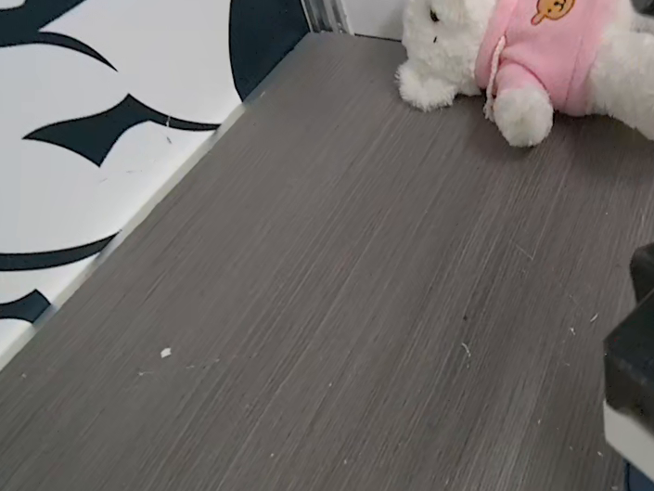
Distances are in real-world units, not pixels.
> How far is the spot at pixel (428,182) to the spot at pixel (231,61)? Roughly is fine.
0.28 metres
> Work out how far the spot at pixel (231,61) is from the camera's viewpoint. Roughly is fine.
0.72 metres
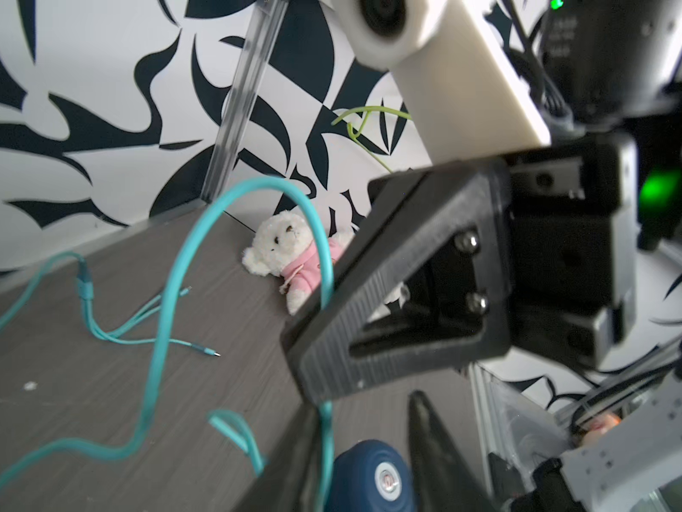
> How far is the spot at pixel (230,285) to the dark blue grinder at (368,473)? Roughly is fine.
0.37 metres
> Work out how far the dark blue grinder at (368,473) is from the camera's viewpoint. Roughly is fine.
0.29 metres
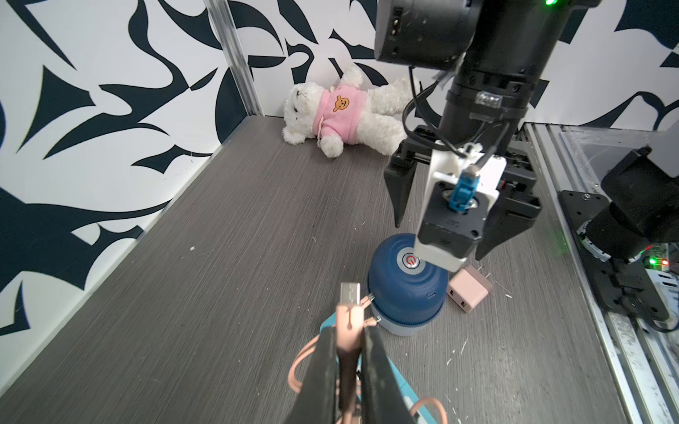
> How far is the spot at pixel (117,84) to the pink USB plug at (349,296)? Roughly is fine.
0.56 metres
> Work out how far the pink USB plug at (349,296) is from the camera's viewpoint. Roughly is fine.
0.09 metres
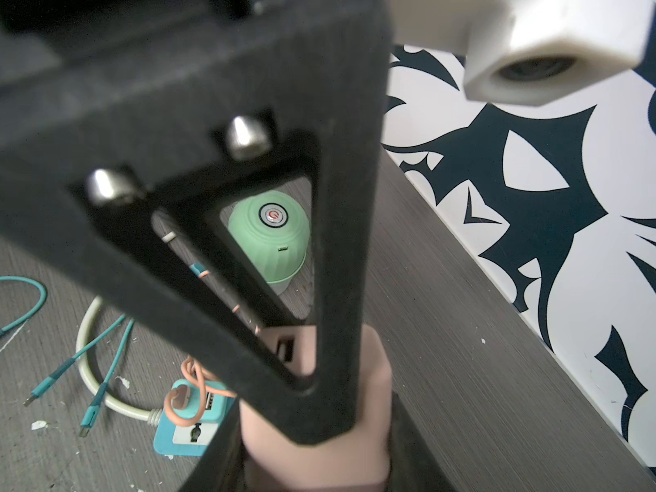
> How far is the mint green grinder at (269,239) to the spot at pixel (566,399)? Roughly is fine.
0.49 metres
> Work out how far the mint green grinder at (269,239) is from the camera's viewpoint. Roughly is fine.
0.26 metres
